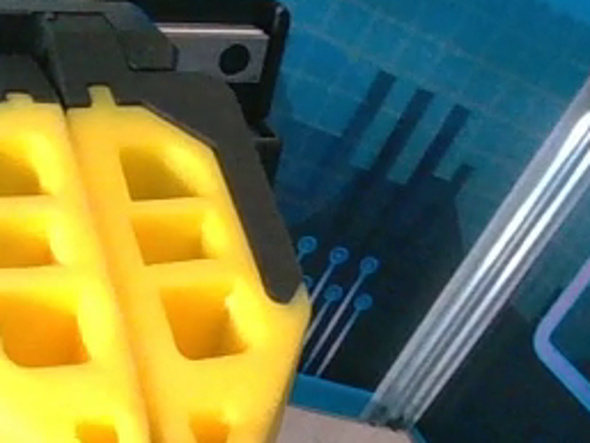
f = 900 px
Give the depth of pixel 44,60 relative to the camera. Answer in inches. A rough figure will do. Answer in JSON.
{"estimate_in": 5}

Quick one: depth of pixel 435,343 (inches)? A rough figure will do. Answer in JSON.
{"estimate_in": 37}

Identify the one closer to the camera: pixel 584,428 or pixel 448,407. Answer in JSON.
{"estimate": "pixel 584,428"}

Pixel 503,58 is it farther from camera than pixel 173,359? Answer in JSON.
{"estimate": true}

